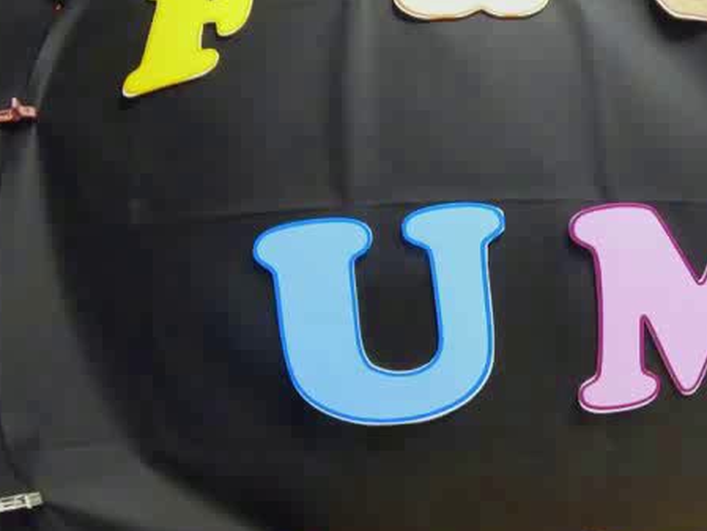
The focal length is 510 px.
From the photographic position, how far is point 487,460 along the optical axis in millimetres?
638

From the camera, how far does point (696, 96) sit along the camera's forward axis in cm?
56.9

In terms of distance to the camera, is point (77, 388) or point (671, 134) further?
point (77, 388)

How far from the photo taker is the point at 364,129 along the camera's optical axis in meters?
0.642

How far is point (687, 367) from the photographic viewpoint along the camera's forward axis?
0.559 meters

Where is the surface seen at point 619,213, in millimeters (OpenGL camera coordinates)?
(335, 84, -578)

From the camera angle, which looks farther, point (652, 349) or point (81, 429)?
point (81, 429)

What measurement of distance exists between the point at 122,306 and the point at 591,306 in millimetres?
674

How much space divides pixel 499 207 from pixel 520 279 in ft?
0.354

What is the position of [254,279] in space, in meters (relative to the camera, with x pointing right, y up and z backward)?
(-0.135, -0.019, -0.673)

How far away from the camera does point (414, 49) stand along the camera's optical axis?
64.4 centimetres

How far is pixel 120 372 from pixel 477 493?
1.935 ft

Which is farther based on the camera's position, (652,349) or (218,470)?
(218,470)

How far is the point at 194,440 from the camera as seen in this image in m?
0.715

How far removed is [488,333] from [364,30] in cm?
51.3

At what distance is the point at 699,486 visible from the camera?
1.874ft

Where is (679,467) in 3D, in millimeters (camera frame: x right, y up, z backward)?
(476, -337, -577)

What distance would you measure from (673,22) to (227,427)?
0.991 meters

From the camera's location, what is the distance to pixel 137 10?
75.3 centimetres

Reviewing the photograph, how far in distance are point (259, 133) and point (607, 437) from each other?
684 mm

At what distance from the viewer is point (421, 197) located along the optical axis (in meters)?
0.625
